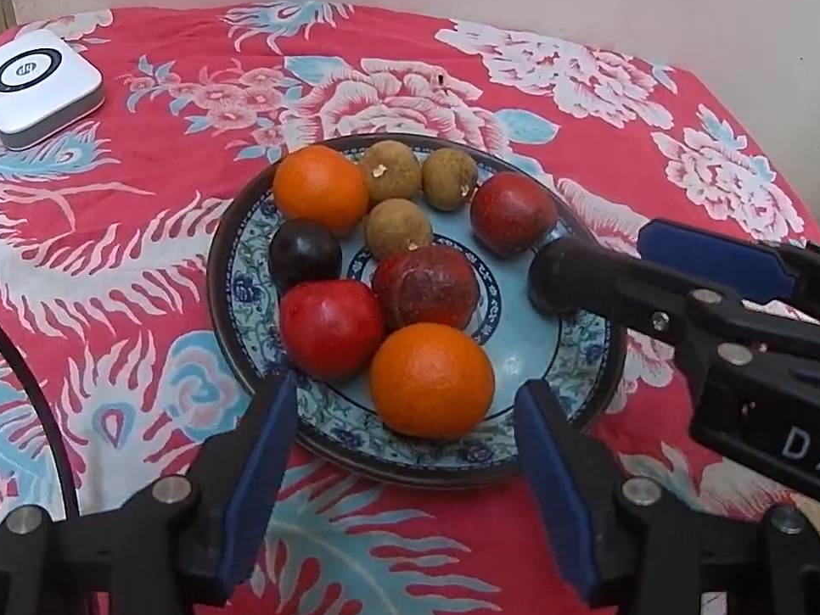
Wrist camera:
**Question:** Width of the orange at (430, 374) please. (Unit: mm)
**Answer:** 33 mm

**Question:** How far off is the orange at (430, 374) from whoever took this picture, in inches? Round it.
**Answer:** 5 in

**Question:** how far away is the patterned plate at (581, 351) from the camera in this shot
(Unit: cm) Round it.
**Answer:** 18 cm

